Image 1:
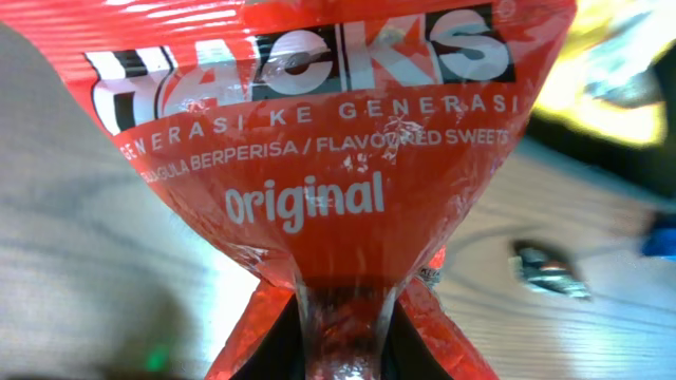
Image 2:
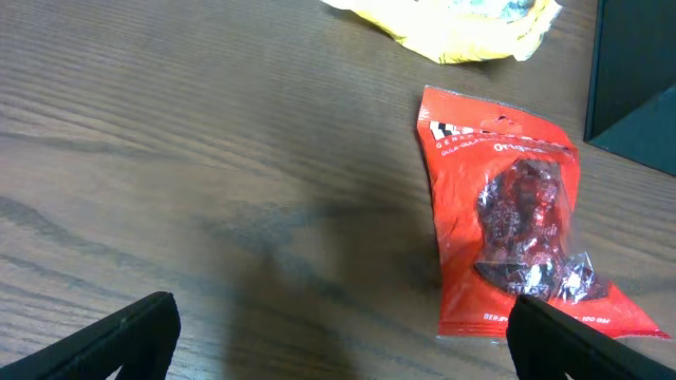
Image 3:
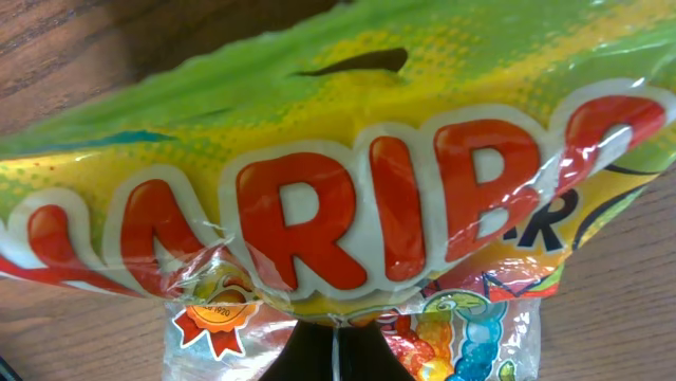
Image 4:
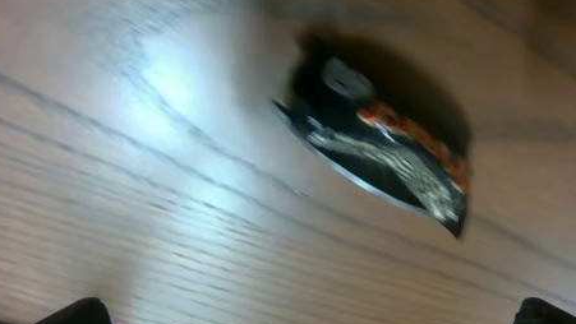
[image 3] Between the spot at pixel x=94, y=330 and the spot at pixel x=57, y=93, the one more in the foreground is the spot at pixel x=57, y=93.
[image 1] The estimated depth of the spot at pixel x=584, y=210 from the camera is 305 millimeters.
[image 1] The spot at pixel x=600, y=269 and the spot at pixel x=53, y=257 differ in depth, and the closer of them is the spot at pixel x=53, y=257.
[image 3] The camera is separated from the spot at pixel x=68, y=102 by 91 millimeters.
